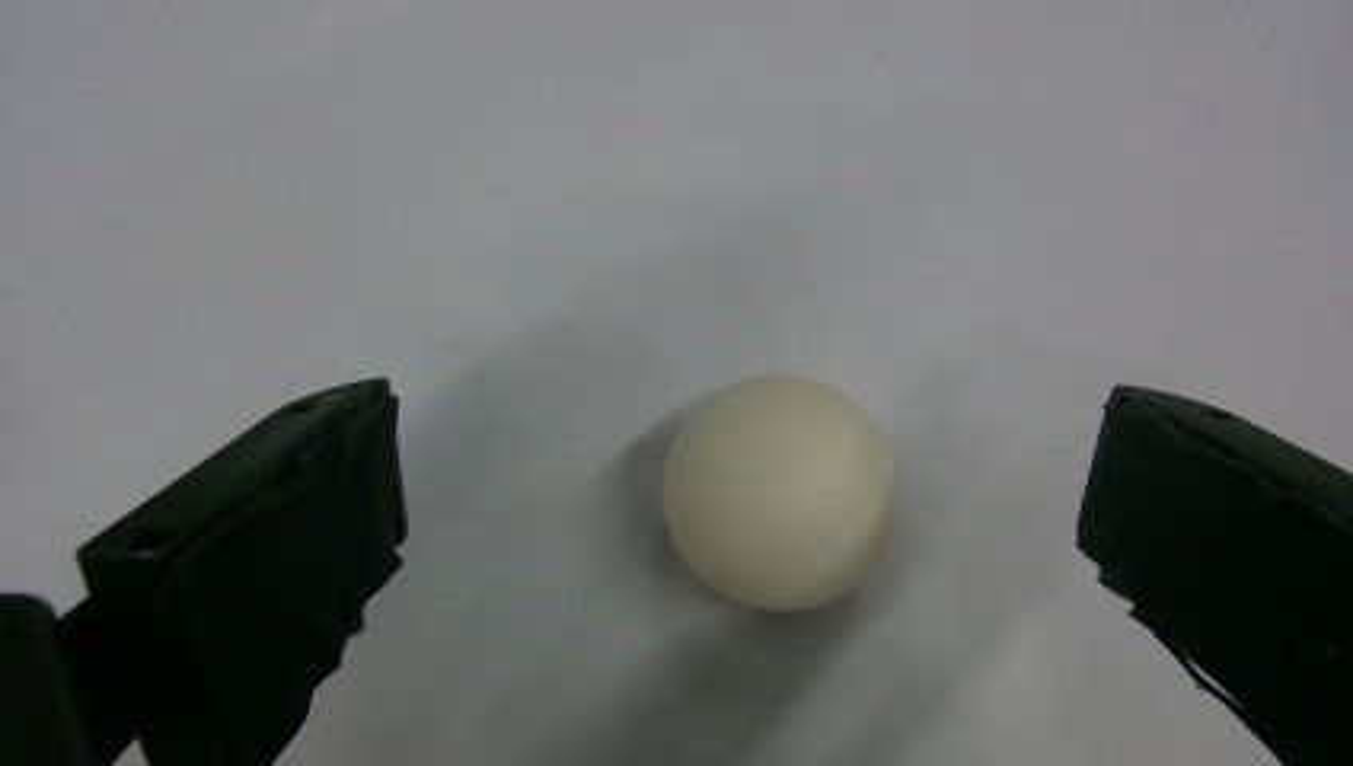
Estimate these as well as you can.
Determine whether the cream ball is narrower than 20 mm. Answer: no
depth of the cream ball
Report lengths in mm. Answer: about 106 mm
